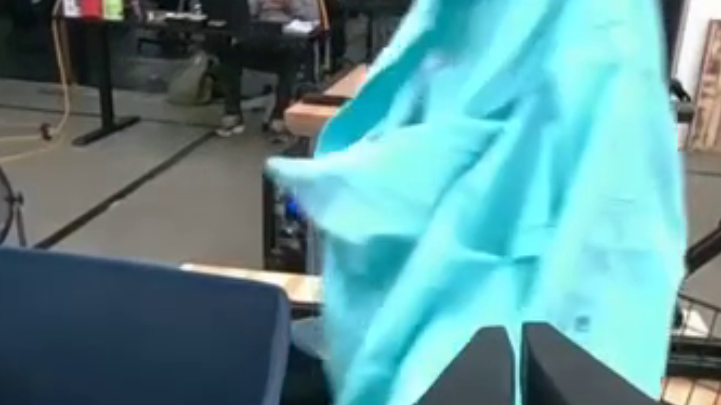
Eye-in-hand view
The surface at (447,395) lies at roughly 0.08 metres from the camera.
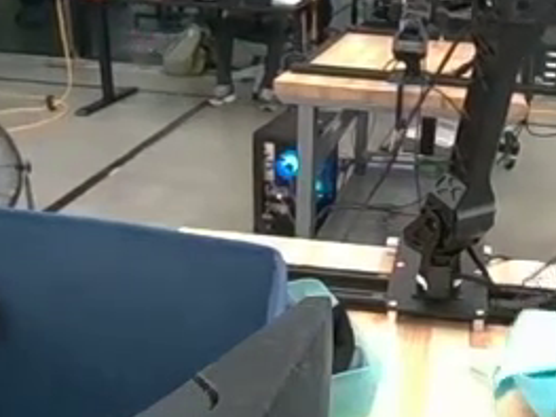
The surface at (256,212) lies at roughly 2.92 metres from the camera.
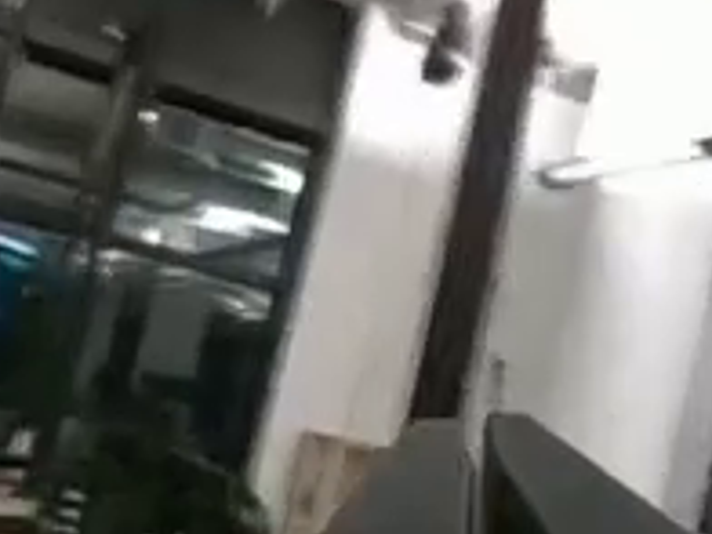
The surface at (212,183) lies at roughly 5.17 metres from the camera.
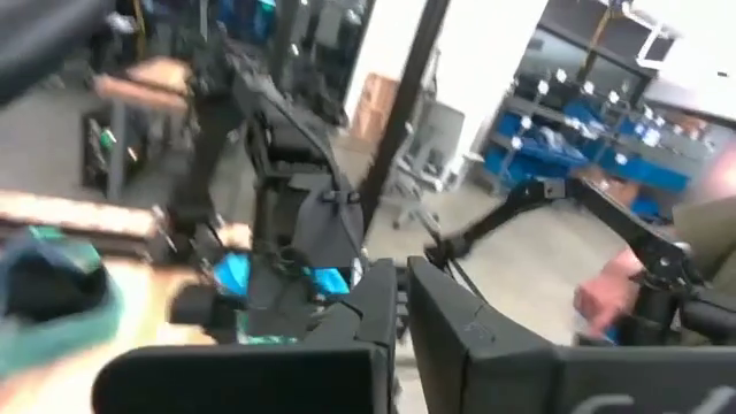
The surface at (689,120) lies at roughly 4.78 metres from the camera.
